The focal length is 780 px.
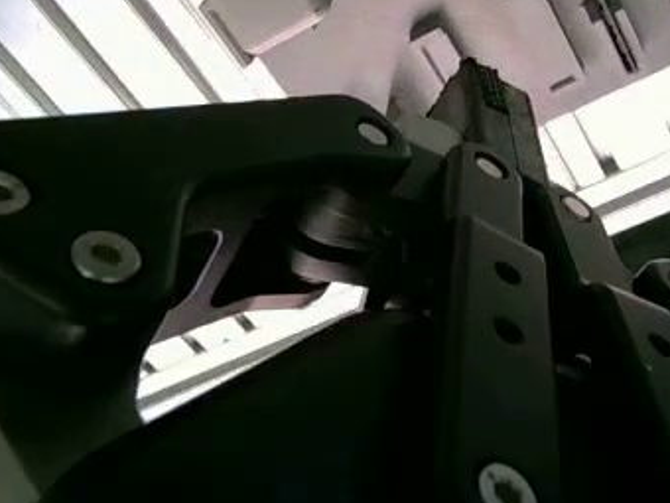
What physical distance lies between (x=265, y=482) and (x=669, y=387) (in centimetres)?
4.6

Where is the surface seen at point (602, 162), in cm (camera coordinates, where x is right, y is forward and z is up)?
(14.1, 39.6, 4.6)

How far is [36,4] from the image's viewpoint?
15.08 inches

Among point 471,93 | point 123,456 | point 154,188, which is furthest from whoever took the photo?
point 471,93

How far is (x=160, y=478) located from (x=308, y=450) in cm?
1.3

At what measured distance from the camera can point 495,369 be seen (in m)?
0.08

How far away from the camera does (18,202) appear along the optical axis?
0.08 metres

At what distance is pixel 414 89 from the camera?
1.234 feet

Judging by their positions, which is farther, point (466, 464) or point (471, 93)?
point (471, 93)

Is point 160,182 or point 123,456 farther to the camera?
point 160,182

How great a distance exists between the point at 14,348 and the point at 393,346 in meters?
0.04

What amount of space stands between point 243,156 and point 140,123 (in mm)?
13

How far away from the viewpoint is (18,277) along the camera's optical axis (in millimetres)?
73

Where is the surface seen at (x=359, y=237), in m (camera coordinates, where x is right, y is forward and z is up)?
(0.004, 0.113, 0.002)

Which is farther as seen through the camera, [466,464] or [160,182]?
[160,182]

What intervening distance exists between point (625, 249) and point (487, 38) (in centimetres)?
116.1

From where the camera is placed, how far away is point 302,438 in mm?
72

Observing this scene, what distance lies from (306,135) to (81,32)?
32.0 centimetres

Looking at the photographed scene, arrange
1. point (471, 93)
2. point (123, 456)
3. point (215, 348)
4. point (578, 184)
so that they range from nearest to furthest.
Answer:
point (123, 456) < point (471, 93) < point (578, 184) < point (215, 348)

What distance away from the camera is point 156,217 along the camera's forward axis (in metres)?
0.08

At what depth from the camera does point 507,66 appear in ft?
1.18

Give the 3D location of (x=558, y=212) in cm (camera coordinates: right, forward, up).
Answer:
(3.5, 11.9, 0.6)

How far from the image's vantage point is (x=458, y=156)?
0.383 feet
